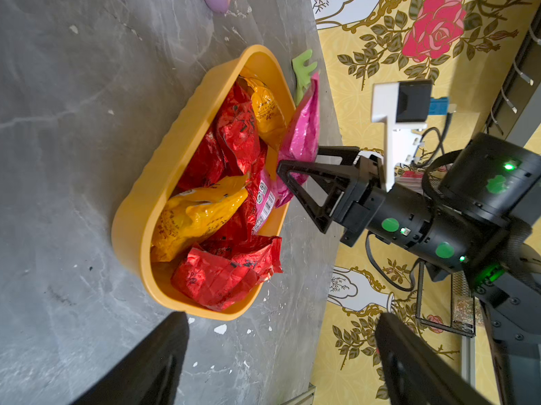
Estimate the camera's range to the point at (497, 69). Measure in cm. Leave out the unit.
47.8
Estimate the camera's range to the point at (144, 135). Measure in cm. Leave out the unit.
20.2
Estimate the camera's range to the point at (363, 182). Measure in cm. Leave out the unit.
19.7
Estimate the camera's range to the point at (251, 340). Measure in cm. Leave out the unit.
39.1
